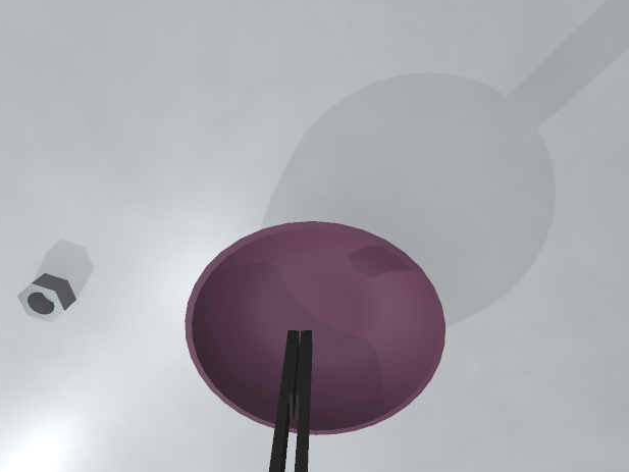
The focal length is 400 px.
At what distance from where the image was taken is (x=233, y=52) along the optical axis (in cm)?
15.5

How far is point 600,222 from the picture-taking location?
0.176m

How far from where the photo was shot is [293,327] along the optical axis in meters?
0.200

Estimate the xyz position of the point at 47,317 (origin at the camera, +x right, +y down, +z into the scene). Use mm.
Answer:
(-129, 39, 196)

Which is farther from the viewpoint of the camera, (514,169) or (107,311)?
(107,311)

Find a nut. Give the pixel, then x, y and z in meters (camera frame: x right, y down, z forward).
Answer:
(41, 303), at (-0.134, 0.033, 0.200)

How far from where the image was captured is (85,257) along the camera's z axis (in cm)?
19.4

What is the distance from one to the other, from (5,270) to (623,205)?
0.287 metres

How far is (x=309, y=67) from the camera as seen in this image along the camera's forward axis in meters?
0.156

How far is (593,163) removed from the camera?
0.166 metres

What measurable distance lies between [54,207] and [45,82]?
0.178 ft

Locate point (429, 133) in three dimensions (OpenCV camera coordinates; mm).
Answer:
(47, -42, 164)

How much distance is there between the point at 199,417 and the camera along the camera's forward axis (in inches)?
9.18

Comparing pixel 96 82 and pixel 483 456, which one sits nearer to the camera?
pixel 96 82

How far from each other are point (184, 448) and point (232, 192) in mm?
166

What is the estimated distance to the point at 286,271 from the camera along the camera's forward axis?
0.616 feet

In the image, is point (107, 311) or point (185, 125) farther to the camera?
point (107, 311)

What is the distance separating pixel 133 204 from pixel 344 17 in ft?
0.389

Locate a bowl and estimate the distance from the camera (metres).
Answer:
(330, 297), 0.192 metres
